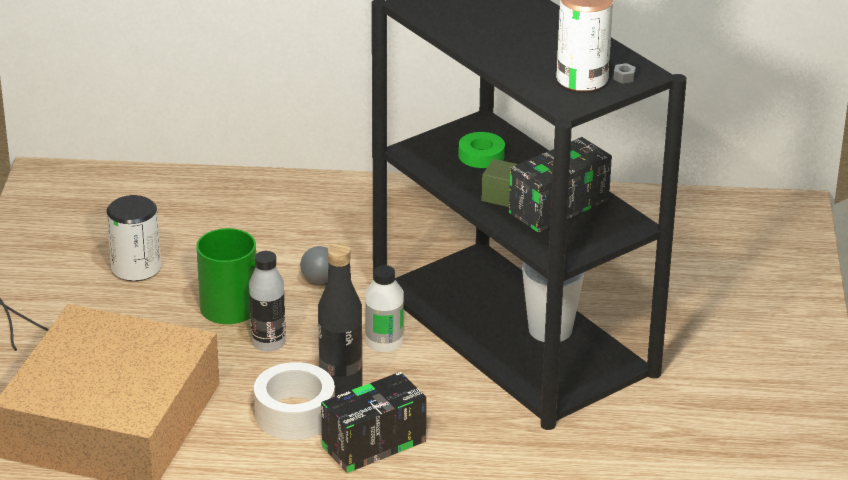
Q1. Please report the distance between the lens and the box at (373, 421). Report lengths in cm. No need to be exact. Don't use digits.
A1. two hundred ninety-seven centimetres

Q2. How far is the spot at (378, 124) from where the picture was taken (cm)? No need to be exact. Don't use digits.
A2. three hundred sixteen centimetres

Q3. Where along the depth axis is the bottle at (267, 304), counting from the camera (cm)? No need to be exact. Don't use digits.
A3. three hundred sixteen centimetres

Q4. what is distance of the spot at (305, 443) to the camera
Report lengths in cm. No need to be exact. Don't use digits.
A4. three hundred four centimetres

Q5. Along the optical axis, what's the offset from the spot at (625, 60) to the spot at (366, 215) (cm)? No need to be exact. Don't use digits.
A5. fifty-six centimetres

Q6. Depth of the spot at (429, 430) from the viewer (cm)? No need to be exact. Don't use digits.
A6. three hundred seven centimetres

Q7. If I'm looking through this camera, how far away is the spot at (119, 438) (cm)? No need to be exact. Don't use digits.
A7. two hundred ninety-two centimetres

